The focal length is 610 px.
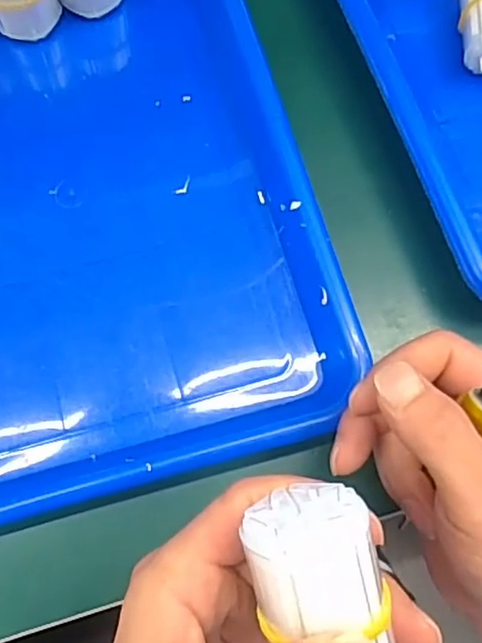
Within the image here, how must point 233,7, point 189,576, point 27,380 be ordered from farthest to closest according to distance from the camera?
1. point 233,7
2. point 27,380
3. point 189,576

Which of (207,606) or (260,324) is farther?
(260,324)

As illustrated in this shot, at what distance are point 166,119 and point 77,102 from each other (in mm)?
55

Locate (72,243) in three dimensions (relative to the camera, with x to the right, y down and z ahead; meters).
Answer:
(-0.094, -0.043, 0.333)

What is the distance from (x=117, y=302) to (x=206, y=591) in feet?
0.566

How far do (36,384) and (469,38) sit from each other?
0.999 ft

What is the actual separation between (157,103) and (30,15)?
8.7 centimetres

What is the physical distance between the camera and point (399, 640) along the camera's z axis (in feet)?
0.644

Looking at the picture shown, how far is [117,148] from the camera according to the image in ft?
1.155

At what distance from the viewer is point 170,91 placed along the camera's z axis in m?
0.364

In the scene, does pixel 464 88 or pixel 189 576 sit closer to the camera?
pixel 189 576

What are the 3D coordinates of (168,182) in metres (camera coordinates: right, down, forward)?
(-0.042, -0.079, 0.347)

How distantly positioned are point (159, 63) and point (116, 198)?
0.096 meters

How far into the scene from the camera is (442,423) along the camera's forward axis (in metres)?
0.228

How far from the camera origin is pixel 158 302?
32.8cm

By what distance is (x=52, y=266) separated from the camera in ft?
1.082

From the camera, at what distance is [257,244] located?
33.9cm

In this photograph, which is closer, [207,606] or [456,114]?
[207,606]

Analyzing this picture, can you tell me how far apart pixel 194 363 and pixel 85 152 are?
0.140m

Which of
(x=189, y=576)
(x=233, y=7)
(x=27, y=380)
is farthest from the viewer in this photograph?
(x=233, y=7)

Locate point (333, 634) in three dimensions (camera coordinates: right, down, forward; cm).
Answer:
(2.5, 8.5, 16.7)

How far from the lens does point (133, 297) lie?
1.075 ft

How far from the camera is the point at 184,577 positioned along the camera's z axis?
0.631 feet
